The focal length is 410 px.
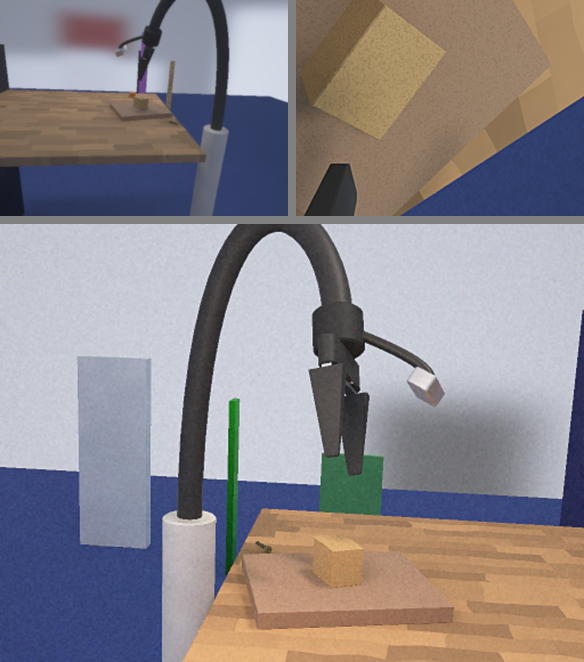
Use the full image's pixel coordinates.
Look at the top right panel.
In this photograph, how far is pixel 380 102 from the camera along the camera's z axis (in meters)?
0.218

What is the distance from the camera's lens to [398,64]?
0.698 feet

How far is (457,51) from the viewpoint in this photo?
281mm

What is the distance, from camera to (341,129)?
0.270 metres

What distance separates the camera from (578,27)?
342 millimetres

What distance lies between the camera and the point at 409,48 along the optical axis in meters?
0.211

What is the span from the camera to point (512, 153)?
1641 millimetres

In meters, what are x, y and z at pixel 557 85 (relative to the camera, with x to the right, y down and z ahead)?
(0.103, -0.019, 0.359)

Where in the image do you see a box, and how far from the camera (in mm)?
[368, 66], 207 mm

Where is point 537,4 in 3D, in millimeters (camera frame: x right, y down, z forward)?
(76, -81, 316)

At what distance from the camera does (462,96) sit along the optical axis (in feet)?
0.976
